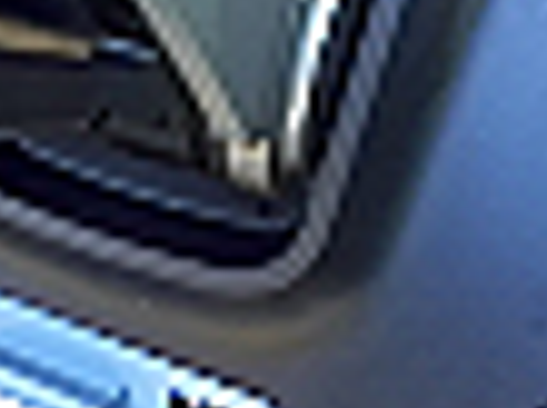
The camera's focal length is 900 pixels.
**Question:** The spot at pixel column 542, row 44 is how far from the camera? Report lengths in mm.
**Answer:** Its depth is about 359 millimetres.

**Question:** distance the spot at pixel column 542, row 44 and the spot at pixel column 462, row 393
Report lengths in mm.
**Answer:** That's roughly 142 millimetres.

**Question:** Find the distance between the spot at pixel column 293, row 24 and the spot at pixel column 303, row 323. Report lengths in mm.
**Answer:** Straight line: 143 millimetres.

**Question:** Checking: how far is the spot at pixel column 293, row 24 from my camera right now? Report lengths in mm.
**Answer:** Looks like 304 millimetres.

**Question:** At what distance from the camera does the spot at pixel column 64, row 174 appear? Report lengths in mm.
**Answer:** Looks like 433 millimetres.

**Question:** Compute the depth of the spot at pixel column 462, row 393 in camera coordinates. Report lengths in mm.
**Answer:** About 379 millimetres from the camera.

